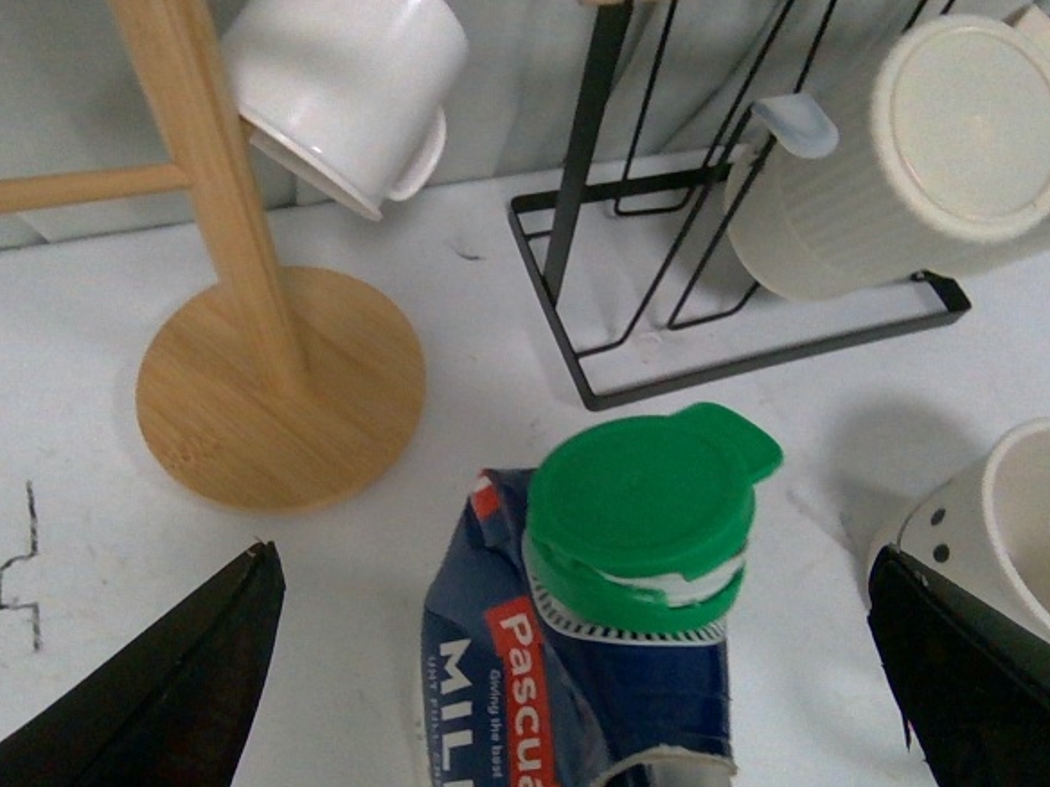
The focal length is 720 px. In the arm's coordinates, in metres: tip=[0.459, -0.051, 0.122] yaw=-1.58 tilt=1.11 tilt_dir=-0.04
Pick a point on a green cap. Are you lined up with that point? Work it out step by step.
Green cap: pixel (642, 505)
Where the gripper would land if lowered straight down: (560, 549)
Offset right in the picture ≈ 0.009 m
Offset up in the picture ≈ 0.002 m
Picture right, in the arm's axes = (cos(yaw), sin(yaw)) = (cos(-1.58), sin(-1.58)) = (-0.009, -1.000)
Picture up, in the arm's axes = (-sin(yaw), cos(yaw)) = (1.000, -0.009)
Move = offset right × picture right + offset up × picture up = 0.009 × (-0.009, -1.000) + 0.002 × (1.000, -0.009) = (0.002, -0.009) m
New position = tip + move = (0.459, -0.051) + (0.002, -0.009) = (0.461, -0.060) m
Length of the move = √(0.002² + (-0.009)²) = 0.009 m
Lined up (within 0.02 m)? 0.009 < 0.02, so yes
